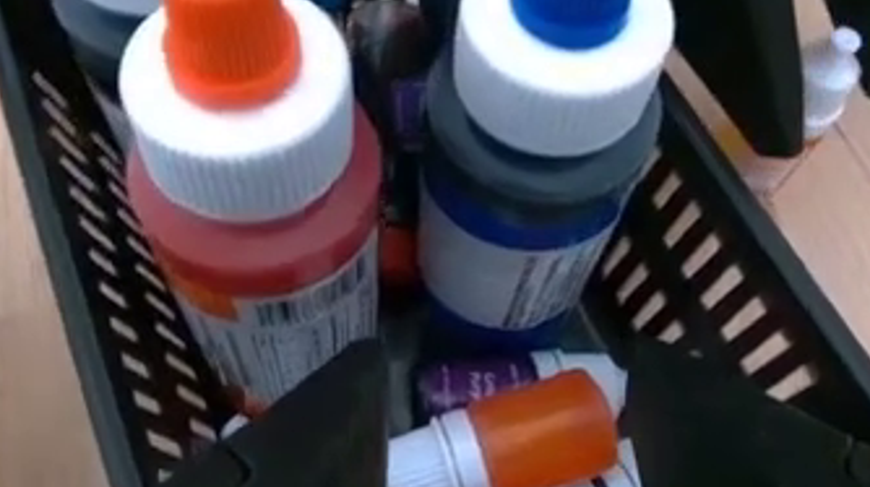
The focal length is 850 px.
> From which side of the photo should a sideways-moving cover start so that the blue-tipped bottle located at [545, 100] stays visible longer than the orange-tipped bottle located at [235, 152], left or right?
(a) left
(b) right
a
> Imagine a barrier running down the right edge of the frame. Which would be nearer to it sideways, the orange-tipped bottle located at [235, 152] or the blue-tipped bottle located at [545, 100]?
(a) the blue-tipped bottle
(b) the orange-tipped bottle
a
